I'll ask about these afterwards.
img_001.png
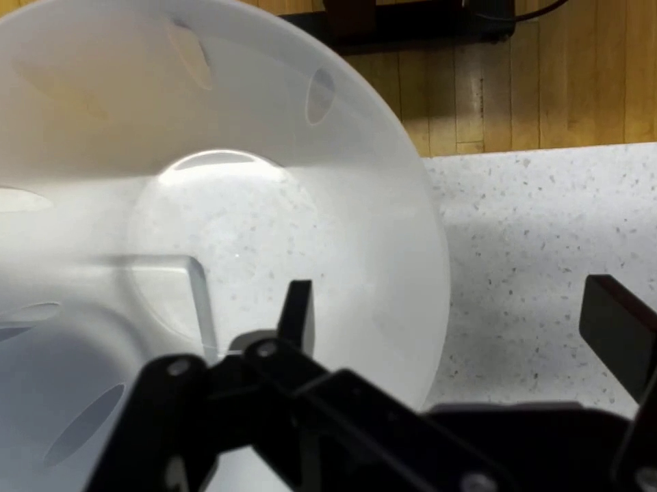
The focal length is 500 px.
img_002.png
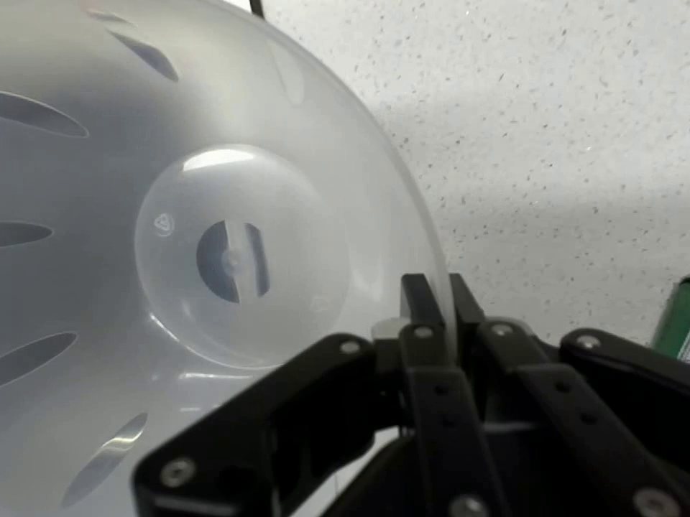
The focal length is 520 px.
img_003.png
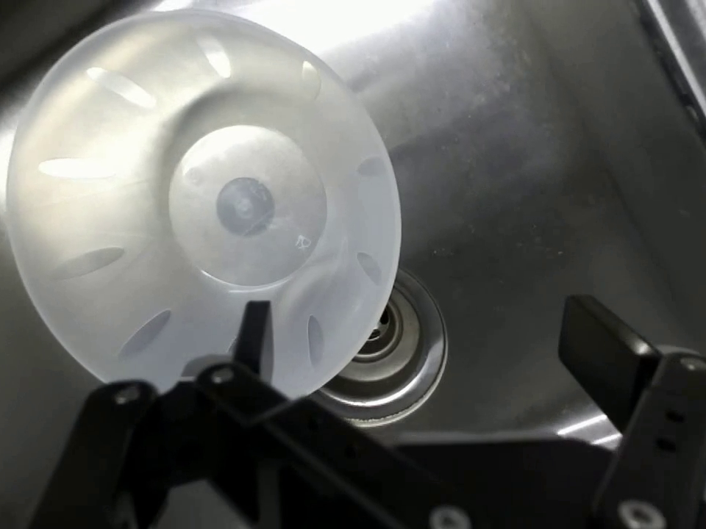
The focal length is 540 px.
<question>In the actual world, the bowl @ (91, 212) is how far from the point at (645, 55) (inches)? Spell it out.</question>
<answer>eleven inches</answer>
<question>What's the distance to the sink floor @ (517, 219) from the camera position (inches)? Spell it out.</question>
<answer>twelve inches</answer>
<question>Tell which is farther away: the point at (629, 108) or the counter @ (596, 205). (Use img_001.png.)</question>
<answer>the point at (629, 108)</answer>
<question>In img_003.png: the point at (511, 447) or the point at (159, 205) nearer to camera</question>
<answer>the point at (511, 447)</answer>
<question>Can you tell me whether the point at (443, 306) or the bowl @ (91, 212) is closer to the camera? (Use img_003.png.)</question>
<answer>the bowl @ (91, 212)</answer>
